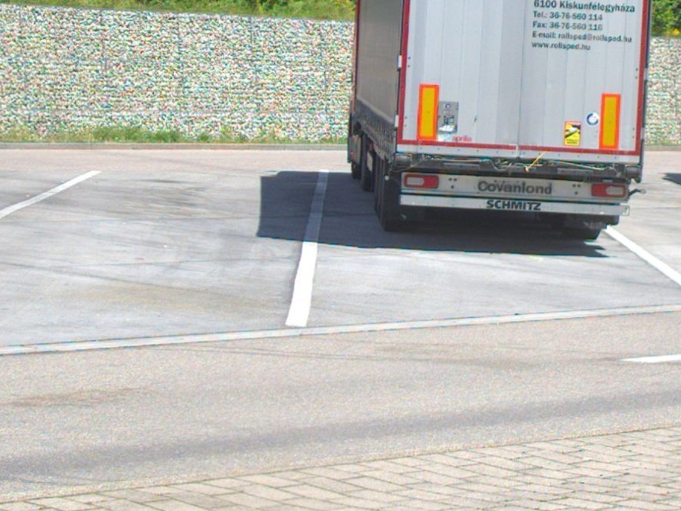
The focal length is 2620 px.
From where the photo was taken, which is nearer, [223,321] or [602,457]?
[602,457]

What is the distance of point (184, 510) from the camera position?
900cm

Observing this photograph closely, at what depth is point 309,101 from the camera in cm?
5504

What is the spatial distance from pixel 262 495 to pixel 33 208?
69.3 feet

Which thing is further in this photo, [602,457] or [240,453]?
[240,453]

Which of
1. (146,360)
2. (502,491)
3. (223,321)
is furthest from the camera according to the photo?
(223,321)

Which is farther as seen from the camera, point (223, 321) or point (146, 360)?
point (223, 321)

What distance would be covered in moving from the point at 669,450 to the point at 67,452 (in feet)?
8.67

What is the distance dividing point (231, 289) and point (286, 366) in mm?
5796

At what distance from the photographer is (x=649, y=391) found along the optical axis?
567 inches

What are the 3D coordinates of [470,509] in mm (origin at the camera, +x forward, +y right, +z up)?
(9285, 460, -888)

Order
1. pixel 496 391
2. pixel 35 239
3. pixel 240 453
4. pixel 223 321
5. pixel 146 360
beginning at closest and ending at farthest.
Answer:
pixel 240 453 < pixel 496 391 < pixel 146 360 < pixel 223 321 < pixel 35 239

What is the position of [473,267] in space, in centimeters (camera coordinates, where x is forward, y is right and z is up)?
(2476, 125, -12)

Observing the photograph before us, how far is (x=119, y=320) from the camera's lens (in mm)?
18932

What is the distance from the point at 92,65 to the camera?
51.0 metres

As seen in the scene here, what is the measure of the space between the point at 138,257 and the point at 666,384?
401 inches

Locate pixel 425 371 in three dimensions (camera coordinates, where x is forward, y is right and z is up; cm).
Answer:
(1555, 50, -68)

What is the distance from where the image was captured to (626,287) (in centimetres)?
2342

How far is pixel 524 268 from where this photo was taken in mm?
24928

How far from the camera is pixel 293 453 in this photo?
455 inches

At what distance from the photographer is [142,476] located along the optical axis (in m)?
10.7

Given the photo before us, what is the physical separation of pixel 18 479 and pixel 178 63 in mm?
42222

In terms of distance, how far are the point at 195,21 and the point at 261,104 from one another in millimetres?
2303
